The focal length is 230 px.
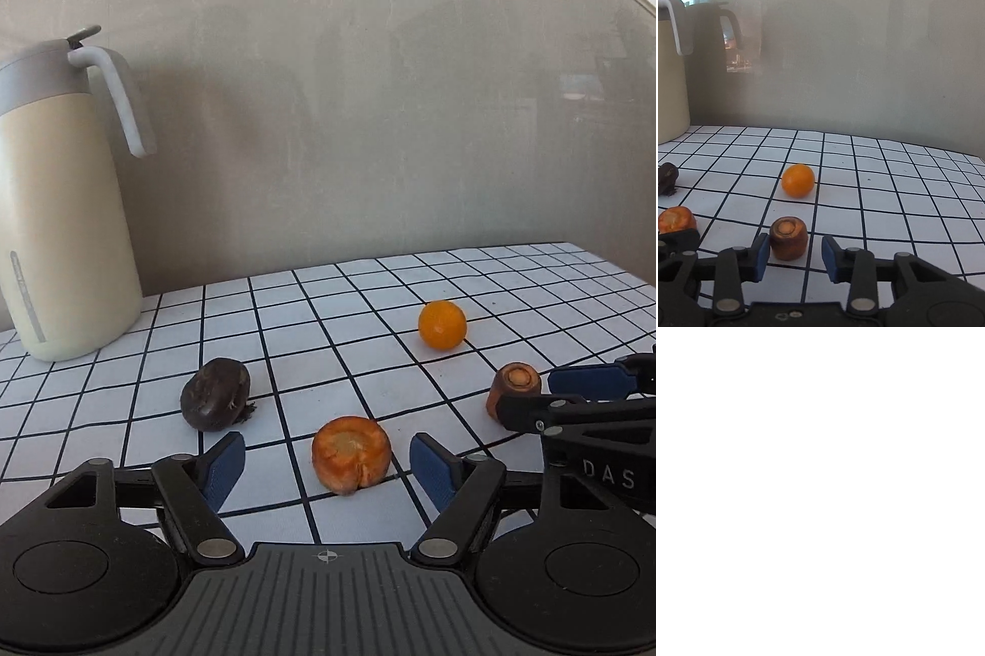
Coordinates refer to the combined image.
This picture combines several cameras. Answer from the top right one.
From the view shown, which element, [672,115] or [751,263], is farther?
[672,115]

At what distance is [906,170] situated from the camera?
0.313 metres

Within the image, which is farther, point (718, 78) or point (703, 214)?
point (718, 78)

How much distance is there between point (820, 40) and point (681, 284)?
398 millimetres

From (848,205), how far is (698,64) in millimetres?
388

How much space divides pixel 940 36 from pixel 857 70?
179 mm

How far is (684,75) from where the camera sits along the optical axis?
33.0cm

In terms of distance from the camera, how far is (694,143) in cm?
33.2

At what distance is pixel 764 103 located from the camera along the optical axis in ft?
1.363

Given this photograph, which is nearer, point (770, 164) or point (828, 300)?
point (828, 300)

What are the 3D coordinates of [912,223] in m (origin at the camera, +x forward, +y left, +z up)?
(0.217, -0.094, -0.059)

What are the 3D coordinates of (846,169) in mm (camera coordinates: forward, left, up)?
(298, -33, -8)

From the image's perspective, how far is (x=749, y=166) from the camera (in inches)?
11.16

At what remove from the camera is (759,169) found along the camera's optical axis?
280 mm

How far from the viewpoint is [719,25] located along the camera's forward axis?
345 millimetres

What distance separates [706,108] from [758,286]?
1.298ft

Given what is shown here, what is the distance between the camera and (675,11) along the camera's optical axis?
0.228 m
